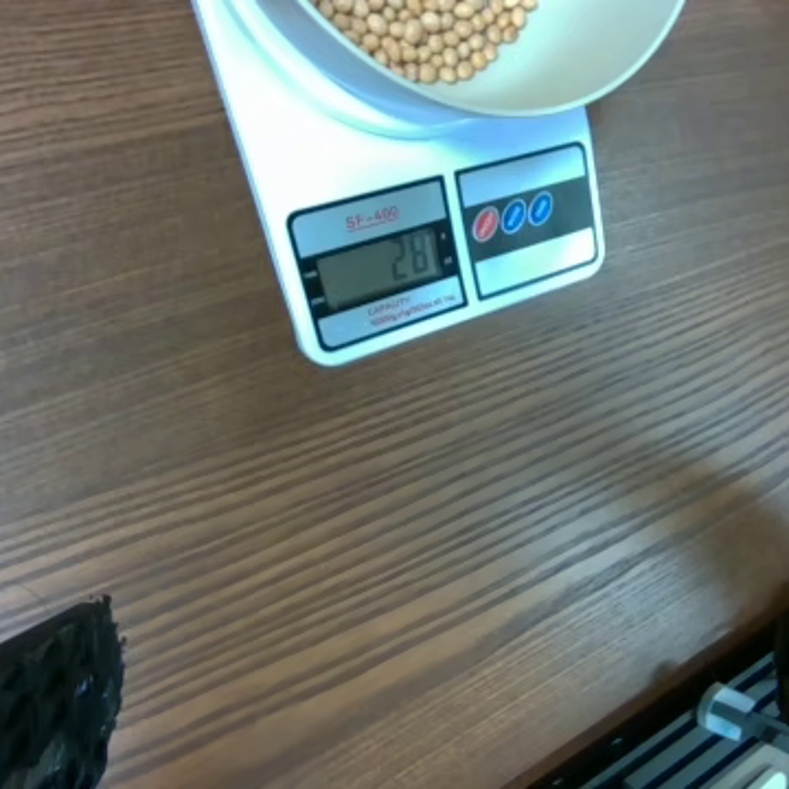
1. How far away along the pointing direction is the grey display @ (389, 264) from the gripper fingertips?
Approximately 8.2 in.
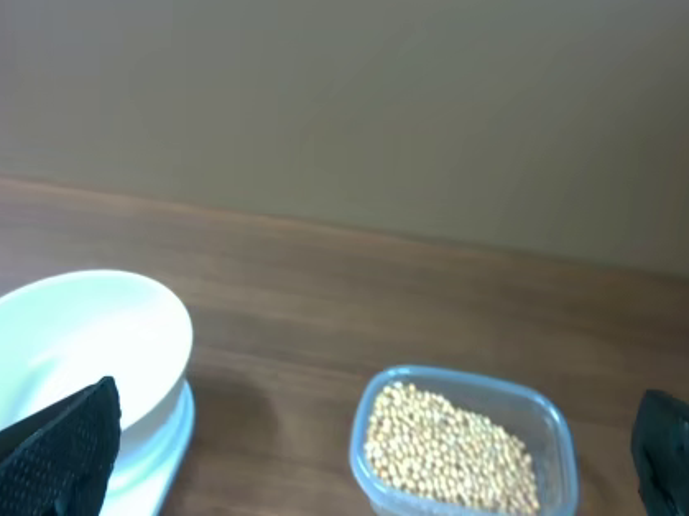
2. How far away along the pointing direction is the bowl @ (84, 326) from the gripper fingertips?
Approximately 11.7 in.
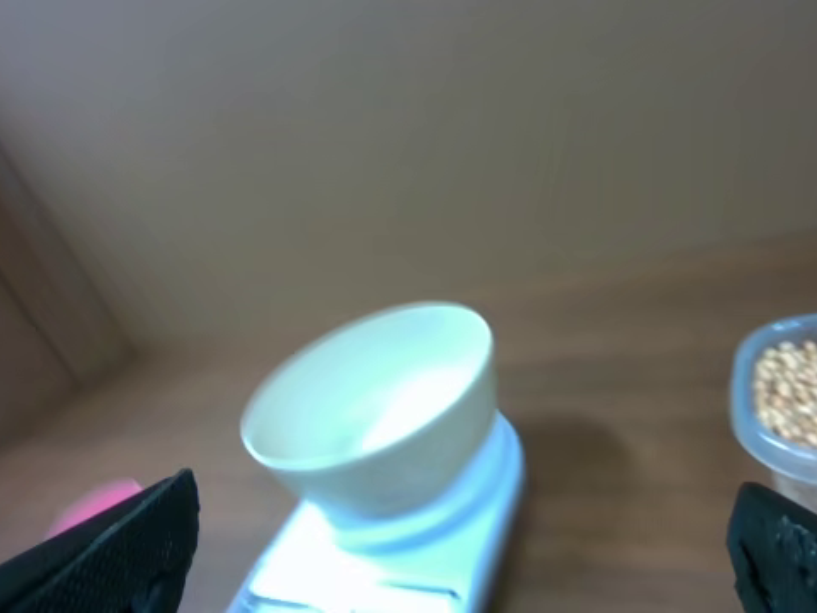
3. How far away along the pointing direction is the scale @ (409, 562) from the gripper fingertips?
Approximately 5.9 in.
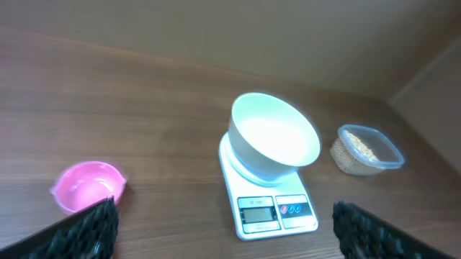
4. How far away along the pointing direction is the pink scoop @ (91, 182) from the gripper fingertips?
Approximately 7.1 in.
